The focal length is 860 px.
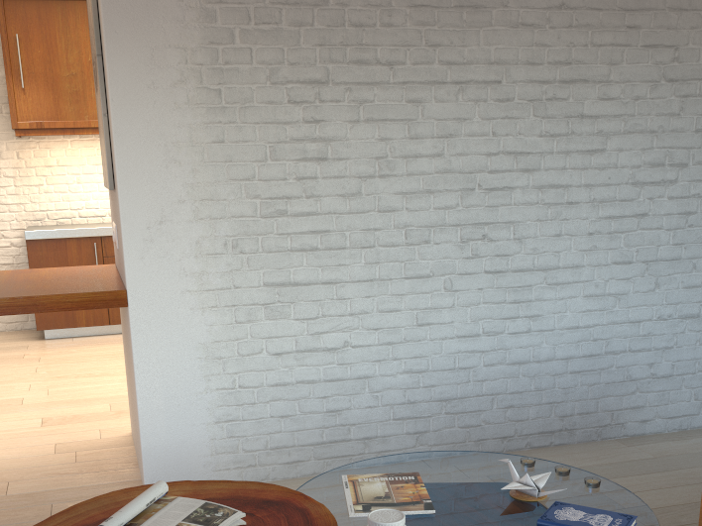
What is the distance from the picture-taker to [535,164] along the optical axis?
405 centimetres

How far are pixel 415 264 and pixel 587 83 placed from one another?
43.6 inches

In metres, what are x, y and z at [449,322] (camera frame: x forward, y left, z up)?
(4.02, -0.45, -0.28)

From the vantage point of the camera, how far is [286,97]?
12.1 feet

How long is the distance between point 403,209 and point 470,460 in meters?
1.35

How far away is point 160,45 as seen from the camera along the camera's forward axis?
11.5ft

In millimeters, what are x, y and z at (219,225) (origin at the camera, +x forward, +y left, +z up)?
(3655, 547, 152)

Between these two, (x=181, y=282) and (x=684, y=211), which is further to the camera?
(x=684, y=211)

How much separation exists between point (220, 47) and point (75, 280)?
120 cm

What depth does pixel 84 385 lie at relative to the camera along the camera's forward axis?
5.65 m

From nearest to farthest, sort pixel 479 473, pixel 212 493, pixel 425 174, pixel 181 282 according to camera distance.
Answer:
pixel 212 493 → pixel 479 473 → pixel 181 282 → pixel 425 174

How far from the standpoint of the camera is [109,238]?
23.8 feet

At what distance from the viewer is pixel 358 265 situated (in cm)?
385

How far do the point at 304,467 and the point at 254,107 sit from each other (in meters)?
1.58

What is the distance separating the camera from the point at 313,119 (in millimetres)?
3731

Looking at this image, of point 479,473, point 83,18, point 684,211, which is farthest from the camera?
point 83,18

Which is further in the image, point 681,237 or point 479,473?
point 681,237

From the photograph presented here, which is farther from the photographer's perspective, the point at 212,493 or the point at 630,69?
the point at 630,69

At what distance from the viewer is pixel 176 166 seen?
358 centimetres

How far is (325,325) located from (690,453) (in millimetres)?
1881

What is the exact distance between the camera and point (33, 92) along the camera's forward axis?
716cm

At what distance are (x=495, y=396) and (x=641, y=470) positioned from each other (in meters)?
0.74

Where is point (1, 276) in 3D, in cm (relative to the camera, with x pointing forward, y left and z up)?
(409, 166, -6)
